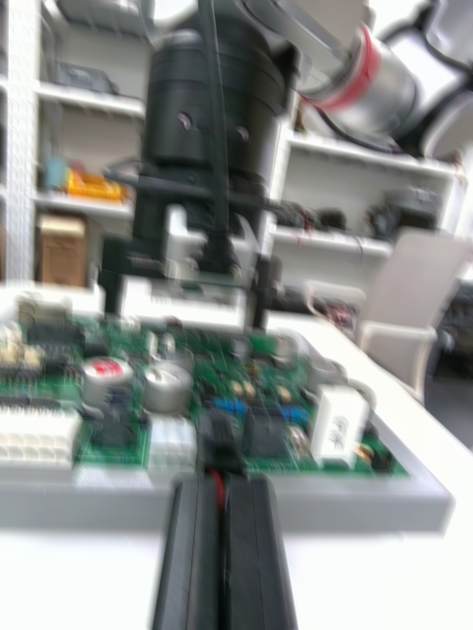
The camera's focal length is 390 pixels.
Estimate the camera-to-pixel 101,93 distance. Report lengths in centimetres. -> 204.1 cm
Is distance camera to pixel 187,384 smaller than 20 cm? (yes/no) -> yes
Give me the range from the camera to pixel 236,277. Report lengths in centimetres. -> 16.4 cm
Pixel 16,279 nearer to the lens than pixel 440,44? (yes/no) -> no
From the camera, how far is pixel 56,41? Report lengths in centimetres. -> 219.5 cm
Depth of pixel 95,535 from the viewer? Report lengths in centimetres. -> 11.5 cm
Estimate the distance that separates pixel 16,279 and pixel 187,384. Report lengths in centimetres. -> 246.1 cm
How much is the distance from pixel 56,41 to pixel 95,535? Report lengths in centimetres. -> 281.7 cm
